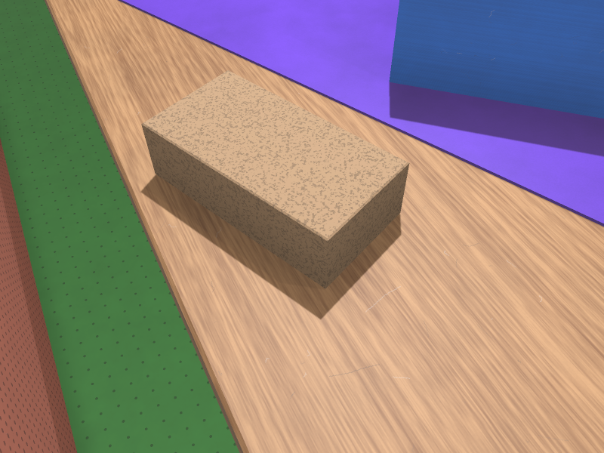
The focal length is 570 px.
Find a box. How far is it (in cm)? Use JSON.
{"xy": [278, 174], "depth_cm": 27.0}
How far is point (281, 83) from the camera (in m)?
0.382
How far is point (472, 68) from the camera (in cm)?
35.3
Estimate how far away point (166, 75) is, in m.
0.389
